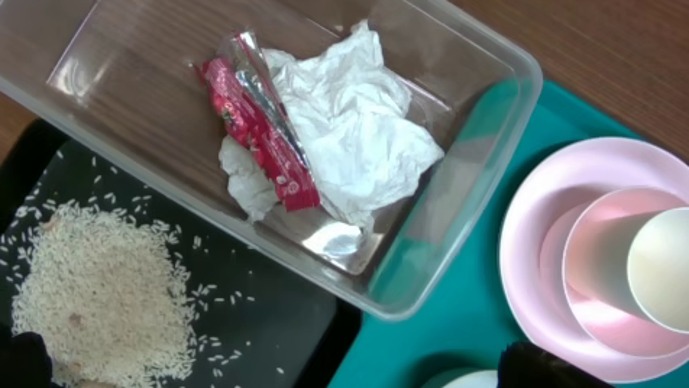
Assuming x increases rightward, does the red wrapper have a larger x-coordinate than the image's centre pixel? No.
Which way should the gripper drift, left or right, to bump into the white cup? Right.
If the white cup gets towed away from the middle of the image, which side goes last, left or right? Left.
